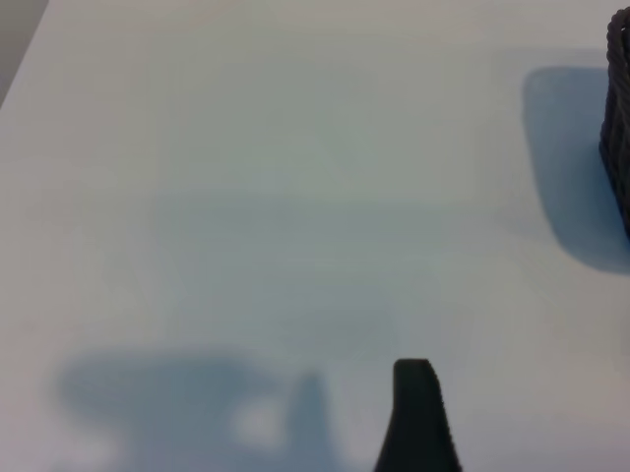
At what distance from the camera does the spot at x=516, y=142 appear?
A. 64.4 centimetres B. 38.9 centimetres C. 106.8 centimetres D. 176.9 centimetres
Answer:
B.
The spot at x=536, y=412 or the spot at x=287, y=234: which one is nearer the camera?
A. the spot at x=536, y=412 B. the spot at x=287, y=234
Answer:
A.
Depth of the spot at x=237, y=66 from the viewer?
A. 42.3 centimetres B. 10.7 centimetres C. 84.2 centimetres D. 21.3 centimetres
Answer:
A.
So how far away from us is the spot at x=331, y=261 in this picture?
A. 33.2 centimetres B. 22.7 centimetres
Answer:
A.
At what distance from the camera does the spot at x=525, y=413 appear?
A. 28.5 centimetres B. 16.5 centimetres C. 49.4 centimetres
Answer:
A.
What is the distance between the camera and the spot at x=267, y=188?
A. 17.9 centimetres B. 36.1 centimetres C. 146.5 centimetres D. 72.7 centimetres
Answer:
B.
